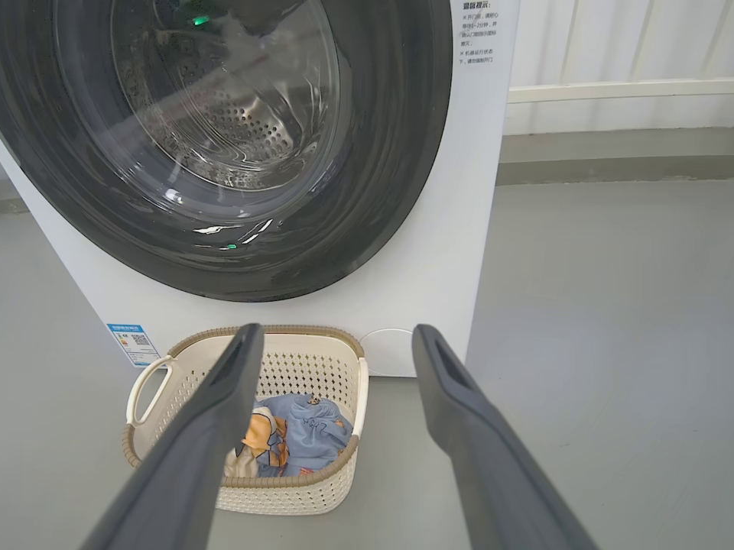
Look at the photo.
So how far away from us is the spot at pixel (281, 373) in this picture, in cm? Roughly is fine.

roughly 56 cm

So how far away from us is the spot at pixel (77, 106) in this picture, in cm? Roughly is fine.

roughly 36 cm

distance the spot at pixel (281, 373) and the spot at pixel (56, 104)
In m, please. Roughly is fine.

roughly 0.43 m

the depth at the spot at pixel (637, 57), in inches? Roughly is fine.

roughly 41 in

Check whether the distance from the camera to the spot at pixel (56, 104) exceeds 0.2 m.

yes

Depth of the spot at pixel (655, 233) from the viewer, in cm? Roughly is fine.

roughly 89 cm

